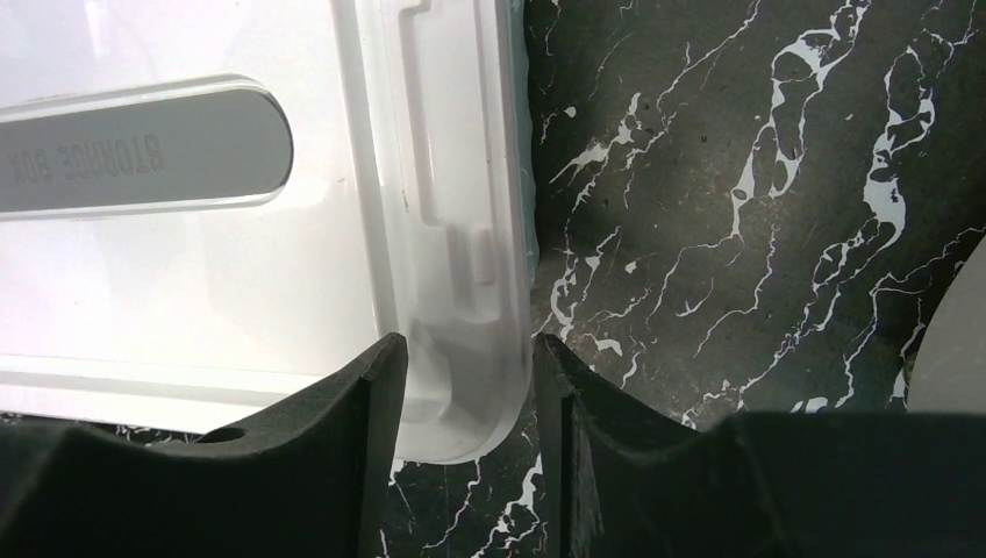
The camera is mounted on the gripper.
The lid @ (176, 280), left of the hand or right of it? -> left
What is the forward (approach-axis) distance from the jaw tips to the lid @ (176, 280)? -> 3.9 cm
